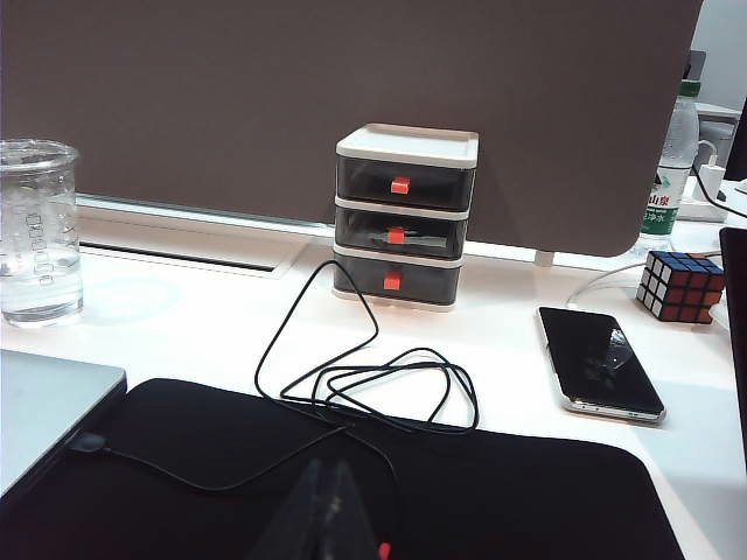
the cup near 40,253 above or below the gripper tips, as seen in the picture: above
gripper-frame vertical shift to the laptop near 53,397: down by 16.6 centimetres
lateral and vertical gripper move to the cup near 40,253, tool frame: left by 27.8 centimetres / down by 13.0 centimetres
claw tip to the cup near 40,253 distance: 44.1 centimetres
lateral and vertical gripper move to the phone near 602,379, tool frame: right by 18.2 centimetres / down by 21.0 centimetres
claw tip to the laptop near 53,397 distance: 32.7 centimetres
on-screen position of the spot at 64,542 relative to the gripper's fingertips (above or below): below
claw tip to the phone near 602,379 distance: 38.2 centimetres
